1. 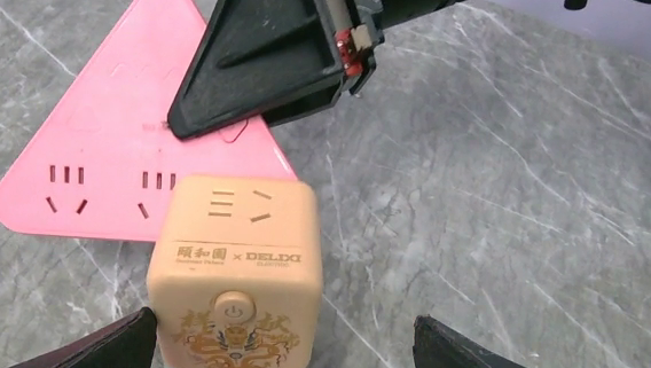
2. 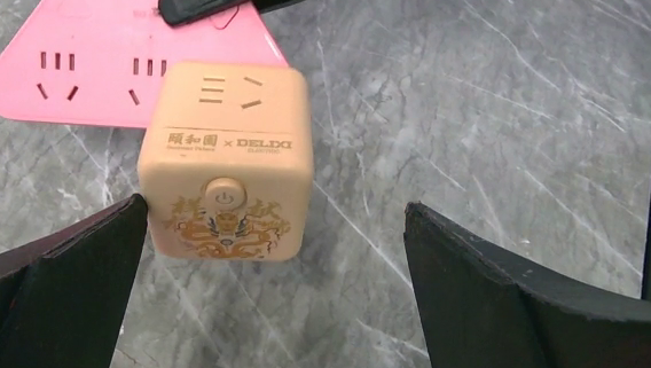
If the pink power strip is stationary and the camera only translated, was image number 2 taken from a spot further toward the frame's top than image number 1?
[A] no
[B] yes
[A]
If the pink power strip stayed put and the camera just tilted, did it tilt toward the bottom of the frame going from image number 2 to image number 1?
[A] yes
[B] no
[B]
